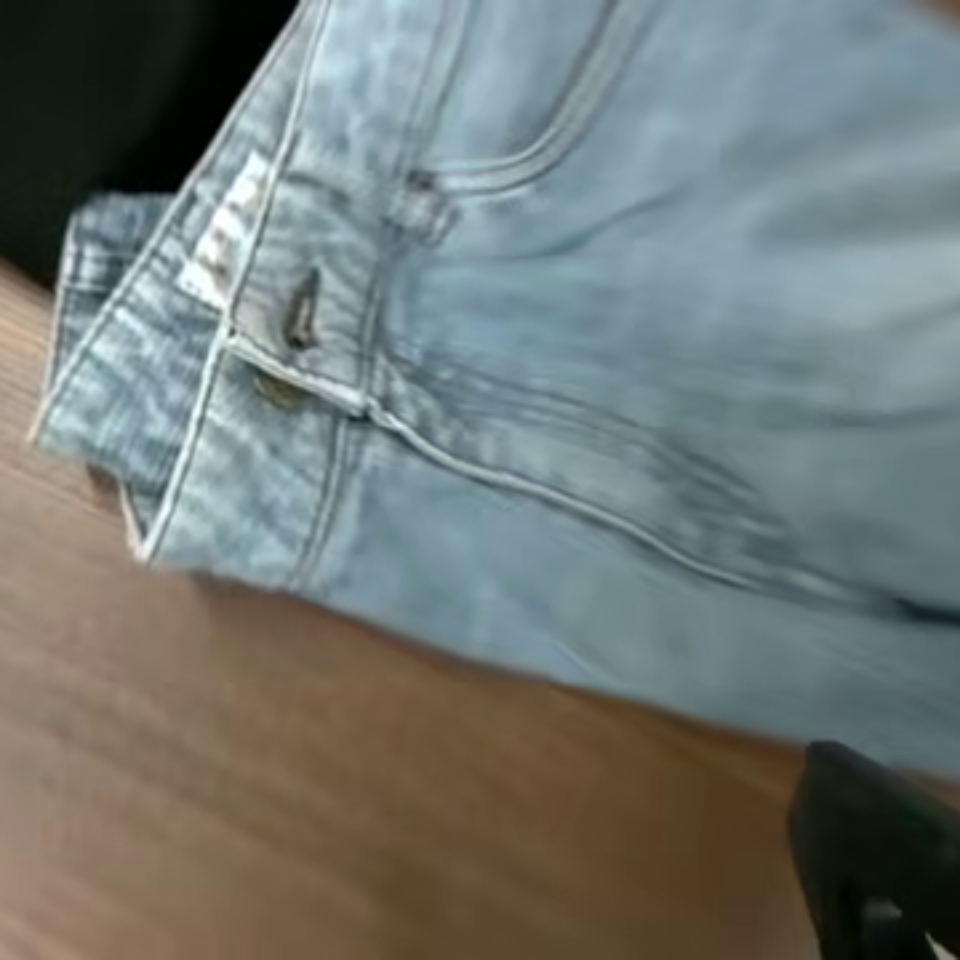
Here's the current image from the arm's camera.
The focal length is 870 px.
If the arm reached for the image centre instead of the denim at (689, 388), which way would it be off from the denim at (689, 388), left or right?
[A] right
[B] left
[B] left
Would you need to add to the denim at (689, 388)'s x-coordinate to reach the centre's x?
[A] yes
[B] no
[B] no
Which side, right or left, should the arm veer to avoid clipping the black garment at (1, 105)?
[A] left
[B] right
[B] right
